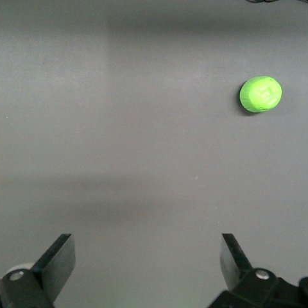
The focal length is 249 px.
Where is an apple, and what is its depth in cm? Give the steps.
Location: (260, 94)
Opposite edges: (258, 76), (262, 112)
Size in pixels = √((262 − 258)² + (112 − 76)²) = 36 px
Real size ≈ 6.9 cm
Depth = focal length × real size ÷ size in pixels = 249 × 6.9 ÷ 36 = 47.7 cm
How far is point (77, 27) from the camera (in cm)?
52.3
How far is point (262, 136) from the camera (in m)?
0.552
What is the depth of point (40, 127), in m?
0.565
